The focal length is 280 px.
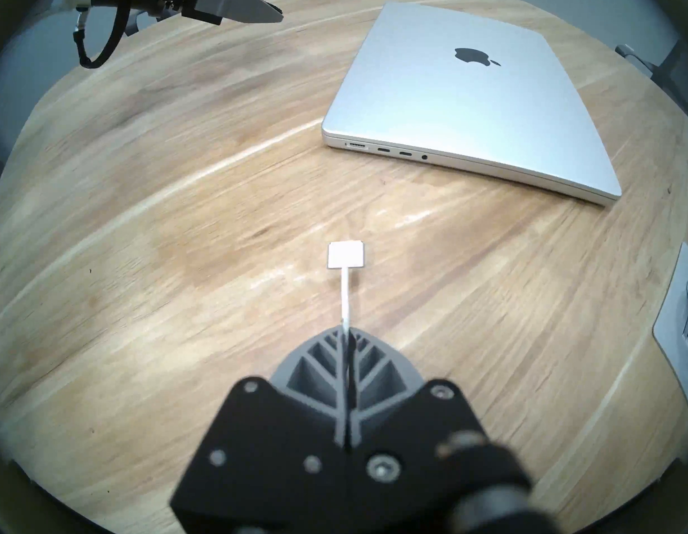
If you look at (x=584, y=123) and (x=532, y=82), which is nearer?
(x=584, y=123)

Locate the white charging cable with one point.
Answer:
[345,296]

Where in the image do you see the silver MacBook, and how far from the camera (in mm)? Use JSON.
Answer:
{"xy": [475, 98], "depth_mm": 195}

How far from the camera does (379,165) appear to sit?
0.608ft

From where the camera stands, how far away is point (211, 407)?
0.121m

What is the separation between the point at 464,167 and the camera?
6.88 inches

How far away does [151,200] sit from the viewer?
6.98 inches

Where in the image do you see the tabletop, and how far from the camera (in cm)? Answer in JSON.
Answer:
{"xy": [184, 218], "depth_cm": 16.9}

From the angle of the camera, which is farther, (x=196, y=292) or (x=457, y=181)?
(x=457, y=181)

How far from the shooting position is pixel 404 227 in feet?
0.533

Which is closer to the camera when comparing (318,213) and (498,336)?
(498,336)

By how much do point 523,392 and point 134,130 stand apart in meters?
0.351

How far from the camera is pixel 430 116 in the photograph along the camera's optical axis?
18.4 cm

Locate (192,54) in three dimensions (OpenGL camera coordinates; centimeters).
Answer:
(-18.8, 26.2, -28.4)

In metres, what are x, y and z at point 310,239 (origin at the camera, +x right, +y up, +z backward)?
(-0.020, 0.016, -0.160)

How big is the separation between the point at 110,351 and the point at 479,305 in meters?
0.202

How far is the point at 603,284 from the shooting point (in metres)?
0.143

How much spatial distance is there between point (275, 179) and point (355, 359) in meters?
0.135

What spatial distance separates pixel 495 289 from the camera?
0.144 m

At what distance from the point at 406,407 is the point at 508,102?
0.786ft
